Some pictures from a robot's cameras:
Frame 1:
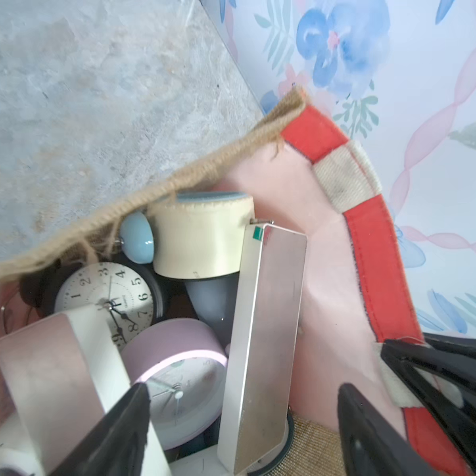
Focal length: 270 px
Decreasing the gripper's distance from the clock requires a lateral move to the left.
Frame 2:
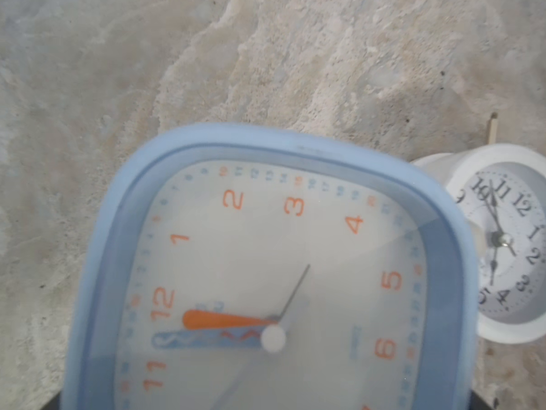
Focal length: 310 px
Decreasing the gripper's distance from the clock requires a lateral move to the right.
